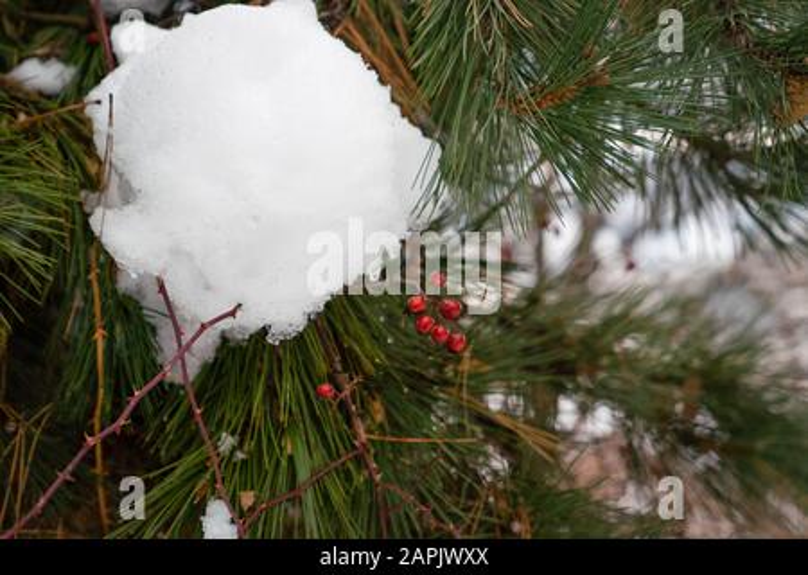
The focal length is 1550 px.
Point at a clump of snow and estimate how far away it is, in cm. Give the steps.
Location: (43, 74)
Endpoints: (9, 72), (74, 76)
Span in pixels = √((74 − 9)² + (76 − 72)²) = 65 px
Physical span ≈ 2.8 cm
Depth = focal length × physical span ÷ span in pixels = 1550 × 2.8 ÷ 65 = 66.8 cm
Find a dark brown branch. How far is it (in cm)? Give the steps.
Location: (198, 410)
Endpoints: (158, 277), (239, 536)
Span in pixels = √((239 − 158)² + (536 − 277)²) = 271 px
Physical span ≈ 10.5 cm
Depth = focal length × physical span ÷ span in pixels = 1550 × 10.5 ÷ 271 = 60.1 cm
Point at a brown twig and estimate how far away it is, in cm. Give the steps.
Location: (101, 381)
Endpoints: (94, 245), (105, 532)
Span in pixels = √((105 − 94)² + (532 − 245)²) = 287 px
Physical span ≈ 11.5 cm
Depth = focal length × physical span ÷ span in pixels = 1550 × 11.5 ÷ 287 = 62.1 cm
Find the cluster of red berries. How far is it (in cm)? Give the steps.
Location: (437, 326)
Endpoints: (430, 279), (458, 353)
Span in pixels = √((458 − 430)² + (353 − 279)²) = 79 px
Physical span ≈ 3.3 cm
Depth = focal length × physical span ÷ span in pixels = 1550 × 3.3 ÷ 79 = 64.7 cm
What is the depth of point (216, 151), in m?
0.58
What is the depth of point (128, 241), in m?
0.60
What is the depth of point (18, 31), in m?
0.69
